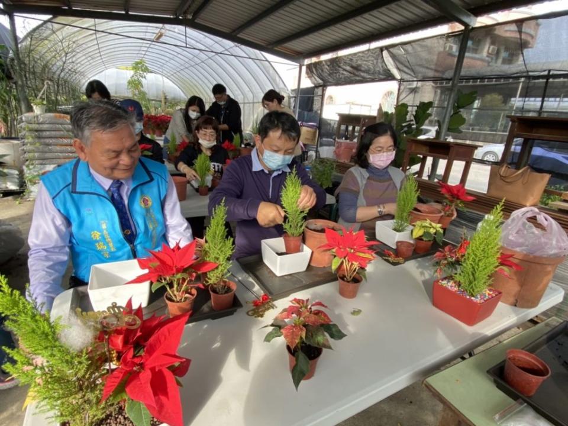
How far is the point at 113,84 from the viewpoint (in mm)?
22484

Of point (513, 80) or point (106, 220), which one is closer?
point (106, 220)

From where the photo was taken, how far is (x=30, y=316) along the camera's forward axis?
0.52 m

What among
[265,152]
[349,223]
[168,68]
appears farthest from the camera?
[168,68]

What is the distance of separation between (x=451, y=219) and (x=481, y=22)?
4361 mm

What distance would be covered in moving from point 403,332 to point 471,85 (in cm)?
615

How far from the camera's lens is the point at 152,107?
14.2m

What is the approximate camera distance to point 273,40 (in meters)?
8.52

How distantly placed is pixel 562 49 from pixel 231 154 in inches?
183

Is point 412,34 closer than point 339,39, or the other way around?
point 412,34

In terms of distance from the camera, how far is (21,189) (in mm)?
5359

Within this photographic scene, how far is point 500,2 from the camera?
4188 millimetres

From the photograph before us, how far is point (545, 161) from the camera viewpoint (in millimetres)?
4812

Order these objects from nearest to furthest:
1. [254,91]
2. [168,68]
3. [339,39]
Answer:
1. [339,39]
2. [254,91]
3. [168,68]

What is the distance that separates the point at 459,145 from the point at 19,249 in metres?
4.85

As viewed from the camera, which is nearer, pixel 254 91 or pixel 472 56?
pixel 472 56

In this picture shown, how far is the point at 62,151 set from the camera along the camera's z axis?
208 inches

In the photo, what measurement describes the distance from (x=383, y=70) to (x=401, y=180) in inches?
214

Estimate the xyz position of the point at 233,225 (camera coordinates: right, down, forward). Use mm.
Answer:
(-778, 187, 4691)

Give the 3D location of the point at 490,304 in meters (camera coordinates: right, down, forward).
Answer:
(0.77, 0.34, 1.14)

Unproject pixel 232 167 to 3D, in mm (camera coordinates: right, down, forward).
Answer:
(-325, -288, 1916)

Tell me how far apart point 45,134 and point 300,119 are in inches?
309

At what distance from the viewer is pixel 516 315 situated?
1228mm
